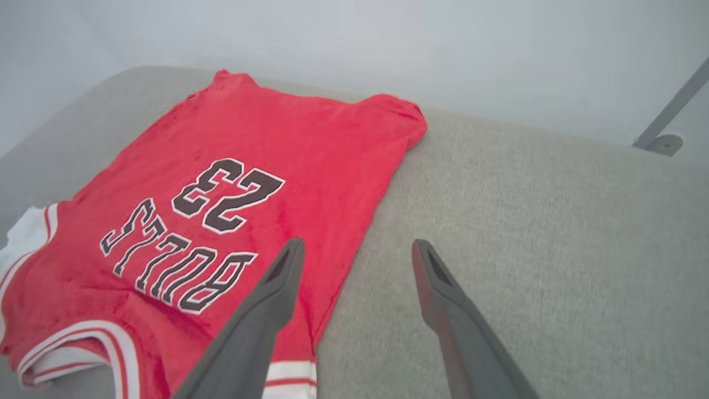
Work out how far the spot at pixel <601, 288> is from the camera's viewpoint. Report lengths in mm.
202 millimetres
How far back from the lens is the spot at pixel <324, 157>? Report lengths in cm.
30.1 centimetres
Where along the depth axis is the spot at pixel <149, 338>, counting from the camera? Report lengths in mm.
208 millimetres
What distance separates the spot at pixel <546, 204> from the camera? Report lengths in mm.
248 millimetres
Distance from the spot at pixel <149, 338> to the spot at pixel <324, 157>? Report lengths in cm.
22.0 centimetres
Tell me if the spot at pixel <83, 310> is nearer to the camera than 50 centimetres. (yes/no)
Yes
